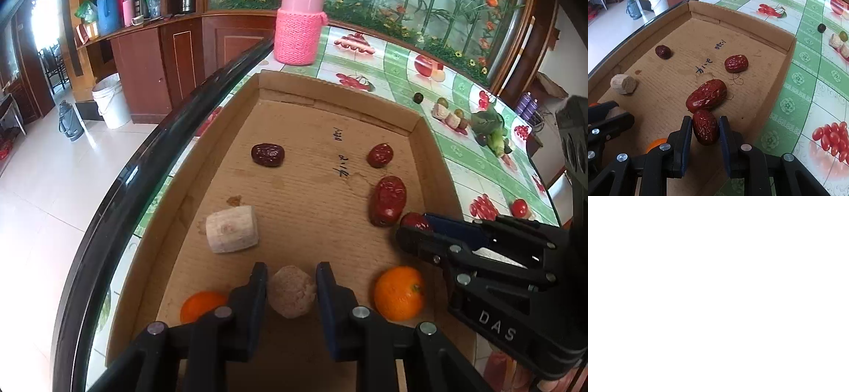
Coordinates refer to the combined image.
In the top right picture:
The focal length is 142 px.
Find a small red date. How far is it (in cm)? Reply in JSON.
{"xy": [736, 63], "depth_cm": 16.4}
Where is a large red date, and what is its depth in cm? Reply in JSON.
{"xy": [707, 96], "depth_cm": 13.4}
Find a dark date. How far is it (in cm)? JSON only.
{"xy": [663, 52], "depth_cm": 19.1}
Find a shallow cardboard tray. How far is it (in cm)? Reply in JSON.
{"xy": [789, 45], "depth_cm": 16.7}
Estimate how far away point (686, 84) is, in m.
0.173
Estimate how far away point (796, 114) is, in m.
0.138
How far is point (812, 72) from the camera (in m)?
0.165
